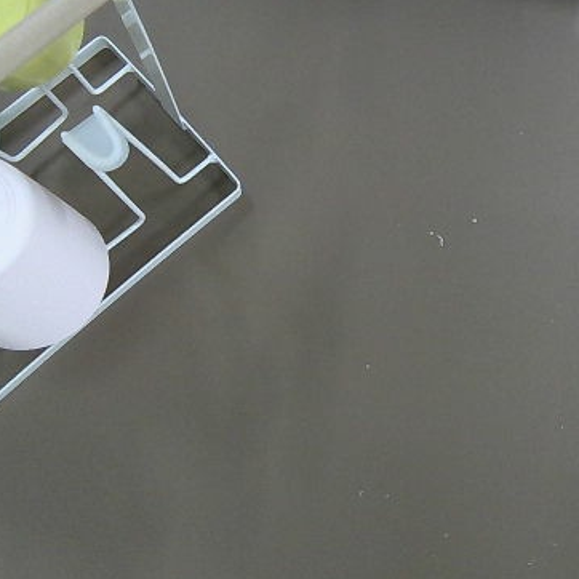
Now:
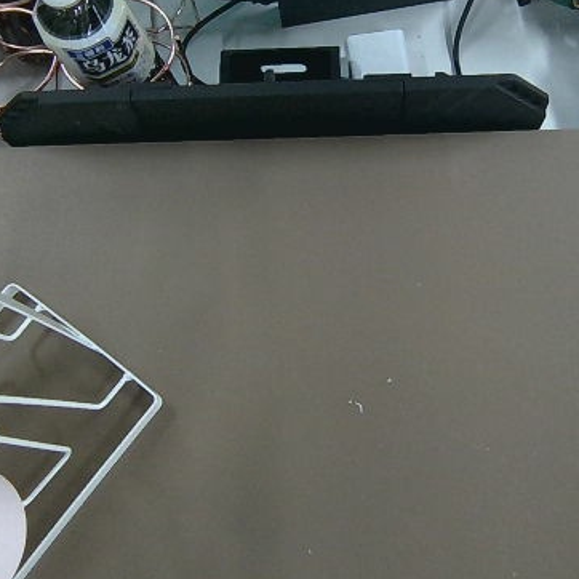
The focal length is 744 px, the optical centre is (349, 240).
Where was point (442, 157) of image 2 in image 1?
[568, 9]
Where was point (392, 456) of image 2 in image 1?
[464, 294]
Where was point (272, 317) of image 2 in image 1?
[367, 133]
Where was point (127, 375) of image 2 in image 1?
[212, 156]
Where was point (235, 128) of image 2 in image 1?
out of view
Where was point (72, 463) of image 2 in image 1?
[144, 230]
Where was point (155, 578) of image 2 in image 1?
[209, 362]
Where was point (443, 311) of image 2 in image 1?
[540, 164]
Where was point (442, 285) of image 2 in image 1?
[543, 138]
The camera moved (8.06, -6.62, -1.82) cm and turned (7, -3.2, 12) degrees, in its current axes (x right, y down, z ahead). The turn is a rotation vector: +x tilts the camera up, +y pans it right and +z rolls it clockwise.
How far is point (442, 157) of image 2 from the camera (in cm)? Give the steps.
Same point in image 1: (568, 9)
Lens distortion: small
Corrected for the turn = (568, 9) rotated by (-7, 3.2, -12) degrees = (563, 58)
Disparity in x = 563 − 442 = 121 px
Pixels from centre = 563 − 349 = 214 px
Depth = (focal length × move right − pixels from centre × move ahead) ÷ disparity = (744 × 8.06 − 214 × (-1.82)) ÷ 121 = (5996.64 − (-389.48)) ÷ 121 = 6386.12 ÷ 121 = 52.8 cm
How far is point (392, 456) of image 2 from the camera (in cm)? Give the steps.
Same point in image 1: (464, 294)
Lens distortion: small
Corrected for the turn = (464, 294) rotated by (-7, 3.2, -12) degrees = (527, 357)
Disparity in x = 527 − 392 = 135 px
Pixels from centre = 527 − 349 = 178 px
Depth = (focal length × move right − pixels from centre × move ahead) ÷ disparity = (744 × 8.06 − 178 × (-1.82)) ÷ 135 = (5996.64 − (-323.96)) ÷ 135 = 6320.6 ÷ 135 = 46.8 cm
